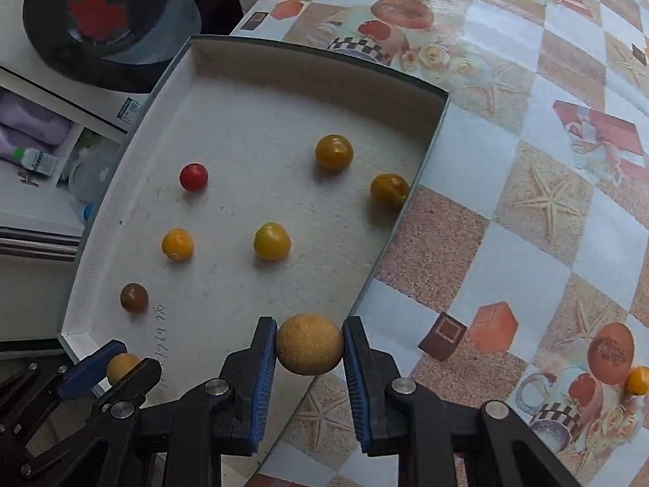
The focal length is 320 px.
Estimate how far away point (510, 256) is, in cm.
15.9
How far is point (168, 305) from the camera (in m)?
0.21
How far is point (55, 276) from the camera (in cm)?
48.5
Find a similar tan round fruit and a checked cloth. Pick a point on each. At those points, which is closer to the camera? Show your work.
Similar tan round fruit: at (309, 344), depth: about 10.8 cm
Checked cloth: at (545, 216), depth: about 15.4 cm
Comparison: 10.8 < 15.4
Closer: similar tan round fruit
